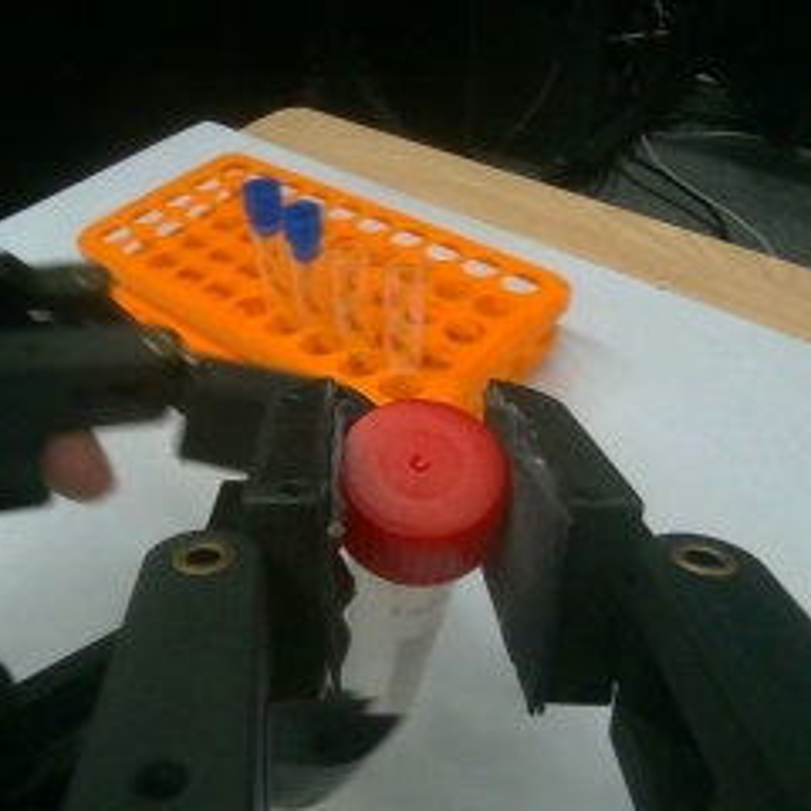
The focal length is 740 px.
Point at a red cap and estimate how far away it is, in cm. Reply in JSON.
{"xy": [424, 461], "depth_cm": 9.1}
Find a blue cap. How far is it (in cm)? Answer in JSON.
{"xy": [261, 190], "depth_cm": 28.4}
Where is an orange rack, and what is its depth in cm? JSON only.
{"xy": [170, 244], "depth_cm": 39.2}
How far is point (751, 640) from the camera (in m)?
0.06
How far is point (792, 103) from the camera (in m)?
1.43
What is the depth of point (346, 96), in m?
1.59
